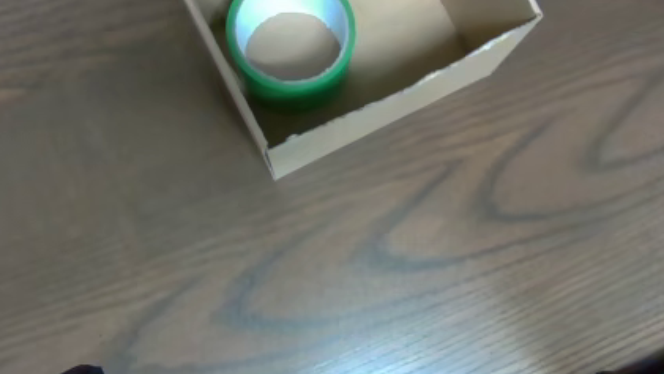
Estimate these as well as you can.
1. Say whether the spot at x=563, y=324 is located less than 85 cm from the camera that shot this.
yep
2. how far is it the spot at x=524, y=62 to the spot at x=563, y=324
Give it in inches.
Best guess: 8.3 in.
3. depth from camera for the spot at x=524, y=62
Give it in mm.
Looks like 417 mm.
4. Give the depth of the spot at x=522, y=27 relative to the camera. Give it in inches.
About 12.7 in from the camera.
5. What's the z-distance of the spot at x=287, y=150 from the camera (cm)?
31.2 cm from the camera.
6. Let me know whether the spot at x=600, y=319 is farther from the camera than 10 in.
yep
